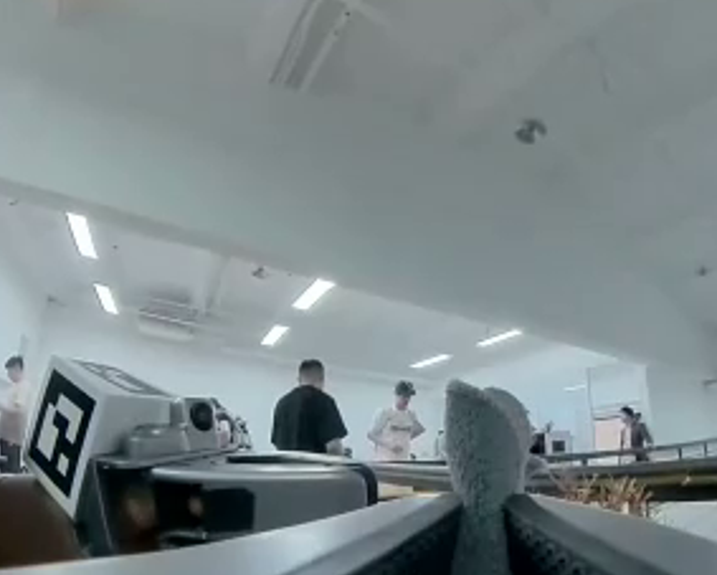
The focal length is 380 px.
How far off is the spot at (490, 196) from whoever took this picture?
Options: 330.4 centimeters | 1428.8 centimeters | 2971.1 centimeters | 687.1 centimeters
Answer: 330.4 centimeters
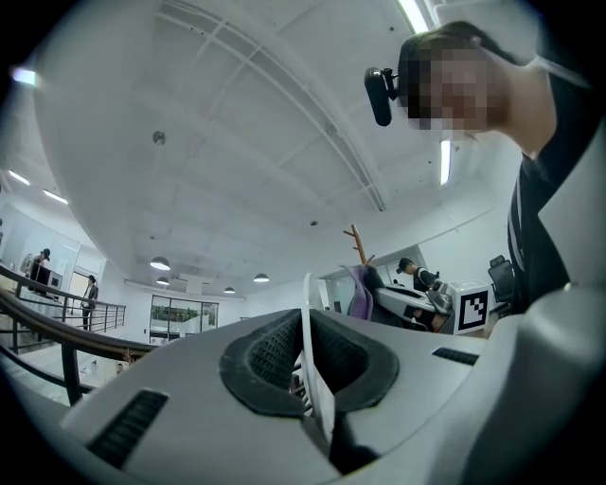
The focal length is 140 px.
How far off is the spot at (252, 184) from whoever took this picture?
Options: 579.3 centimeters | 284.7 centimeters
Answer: 284.7 centimeters
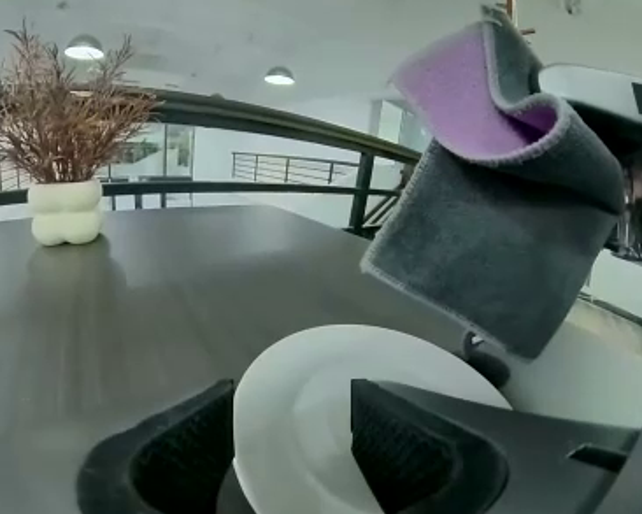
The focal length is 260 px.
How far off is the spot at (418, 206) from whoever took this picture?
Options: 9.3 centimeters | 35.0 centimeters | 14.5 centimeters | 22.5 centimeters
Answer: 14.5 centimeters
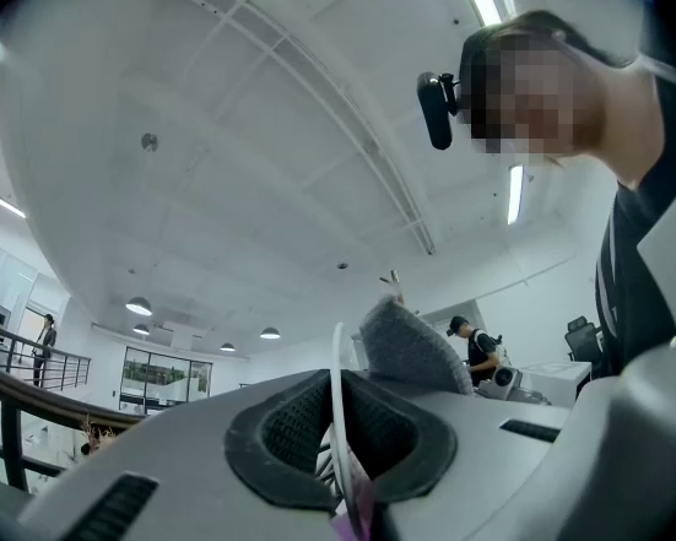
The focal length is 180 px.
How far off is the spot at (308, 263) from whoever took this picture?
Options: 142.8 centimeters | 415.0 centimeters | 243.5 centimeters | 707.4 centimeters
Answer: 415.0 centimeters
